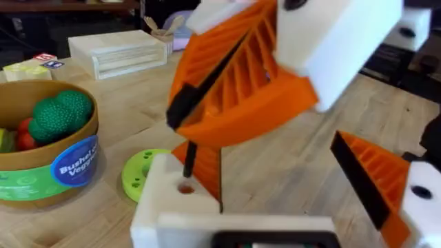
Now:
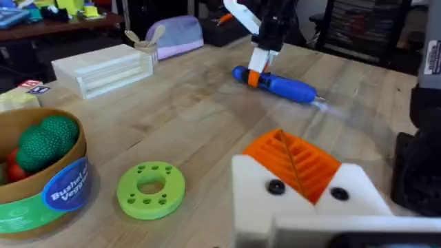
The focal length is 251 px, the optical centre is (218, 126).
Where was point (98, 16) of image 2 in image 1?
[116, 0]
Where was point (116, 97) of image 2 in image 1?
[128, 81]
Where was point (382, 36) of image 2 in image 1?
[393, 56]
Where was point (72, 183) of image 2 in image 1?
[81, 159]
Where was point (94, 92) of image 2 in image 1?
[107, 74]
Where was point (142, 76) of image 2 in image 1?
[156, 64]
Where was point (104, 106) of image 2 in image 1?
[115, 89]
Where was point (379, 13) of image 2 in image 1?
hidden
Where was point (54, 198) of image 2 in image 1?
[62, 172]
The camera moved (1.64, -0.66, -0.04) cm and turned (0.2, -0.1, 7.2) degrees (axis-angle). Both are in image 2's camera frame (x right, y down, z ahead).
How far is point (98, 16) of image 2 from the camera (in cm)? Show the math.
In image 1: (116, 0)
Lens distortion: small
Without the rotation = (116, 0) rotated by (-0.2, 0.1, -7.2) degrees = (102, 15)
Shift in x = 102 - 98 = 4 px, too small to triangulate
Estimated depth ≈ 142.1 cm
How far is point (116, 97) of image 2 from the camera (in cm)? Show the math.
In image 1: (128, 81)
Lens distortion: small
Without the rotation = (128, 81) rotated by (-0.2, 0.1, -7.2) degrees = (124, 94)
Shift in x = 124 - 116 = 8 px, too small to triangulate
Estimated depth ≈ 54.5 cm
